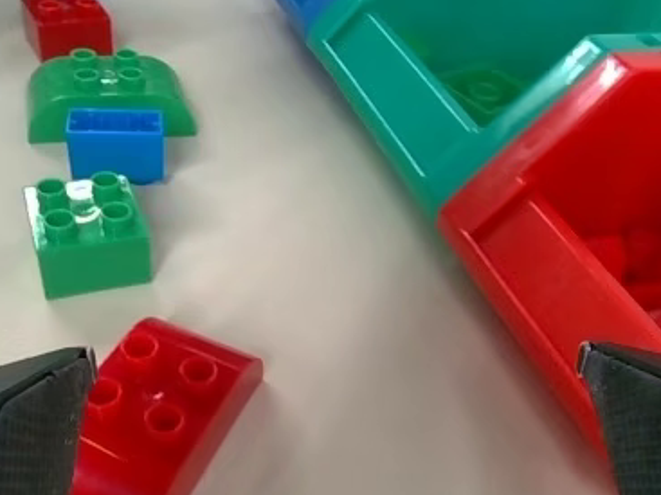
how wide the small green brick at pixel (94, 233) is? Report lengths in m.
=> About 0.032m.
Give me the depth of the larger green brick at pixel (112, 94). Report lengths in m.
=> About 0.265m.
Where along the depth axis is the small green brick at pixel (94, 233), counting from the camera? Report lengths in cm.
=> About 21.0cm.
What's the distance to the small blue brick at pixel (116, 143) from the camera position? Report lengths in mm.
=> About 241mm.
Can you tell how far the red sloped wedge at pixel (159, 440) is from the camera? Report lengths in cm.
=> About 15.9cm.
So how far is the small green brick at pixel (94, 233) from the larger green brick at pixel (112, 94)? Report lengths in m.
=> About 0.081m.
